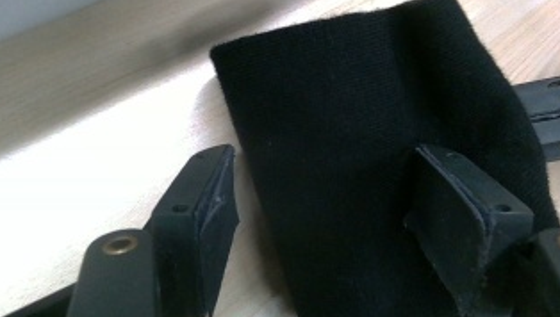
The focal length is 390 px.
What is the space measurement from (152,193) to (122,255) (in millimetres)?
51

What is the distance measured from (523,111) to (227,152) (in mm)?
74

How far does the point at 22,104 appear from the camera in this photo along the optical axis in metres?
0.105

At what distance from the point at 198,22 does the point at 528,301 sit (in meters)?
0.114

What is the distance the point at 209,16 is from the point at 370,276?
93mm

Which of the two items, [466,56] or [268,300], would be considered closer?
[466,56]

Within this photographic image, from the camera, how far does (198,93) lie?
122 millimetres

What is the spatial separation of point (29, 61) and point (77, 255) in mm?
55

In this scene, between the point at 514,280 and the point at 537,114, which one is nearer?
the point at 514,280

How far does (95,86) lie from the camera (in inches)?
4.41

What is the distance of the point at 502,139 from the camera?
0.088 m

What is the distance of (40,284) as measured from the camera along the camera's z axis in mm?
101

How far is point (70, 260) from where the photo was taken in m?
0.104

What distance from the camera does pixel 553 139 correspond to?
12.1 centimetres

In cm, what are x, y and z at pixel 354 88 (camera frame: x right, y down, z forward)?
(1.7, -1.6, 8.9)

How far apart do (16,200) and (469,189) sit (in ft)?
0.357

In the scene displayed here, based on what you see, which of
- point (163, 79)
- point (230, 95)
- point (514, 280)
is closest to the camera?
point (514, 280)

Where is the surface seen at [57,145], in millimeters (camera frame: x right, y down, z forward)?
(-61, -4, 107)

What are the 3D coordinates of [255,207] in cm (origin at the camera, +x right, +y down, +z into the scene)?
(-0.8, 1.5, 12.4)

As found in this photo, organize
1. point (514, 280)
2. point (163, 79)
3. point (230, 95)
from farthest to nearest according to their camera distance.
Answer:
point (163, 79) → point (230, 95) → point (514, 280)

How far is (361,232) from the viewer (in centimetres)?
8.9

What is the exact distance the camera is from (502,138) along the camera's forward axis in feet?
0.295

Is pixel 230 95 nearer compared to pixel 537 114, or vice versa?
pixel 230 95
